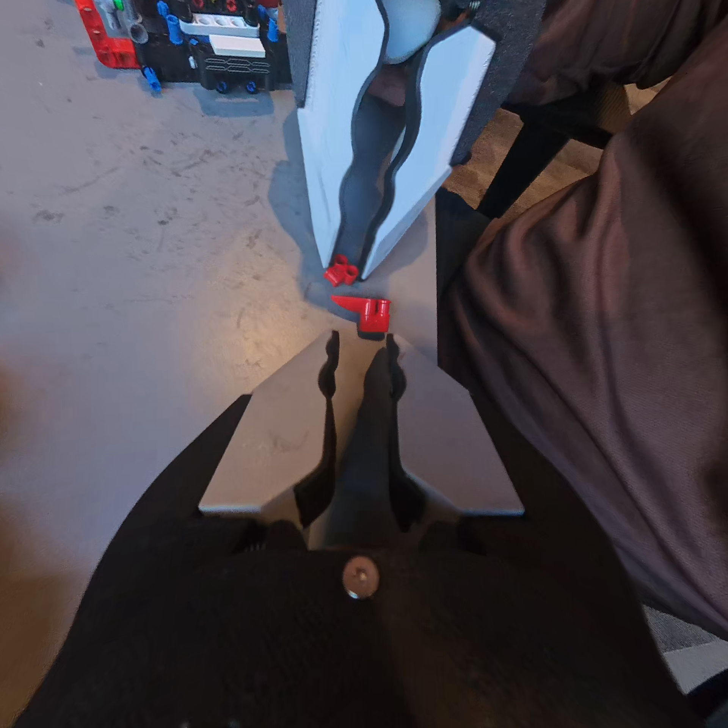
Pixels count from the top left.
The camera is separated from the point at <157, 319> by 0.131 meters.
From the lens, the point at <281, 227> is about 0.161 meters away.
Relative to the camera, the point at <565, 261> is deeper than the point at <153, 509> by 0.136 meters.
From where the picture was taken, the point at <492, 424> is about 0.084 meters away.
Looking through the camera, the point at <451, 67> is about 0.116 meters away.
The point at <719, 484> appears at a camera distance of 0.145 meters.
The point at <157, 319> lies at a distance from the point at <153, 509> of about 0.095 meters.
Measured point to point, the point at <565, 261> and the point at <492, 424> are 0.173 meters apart.
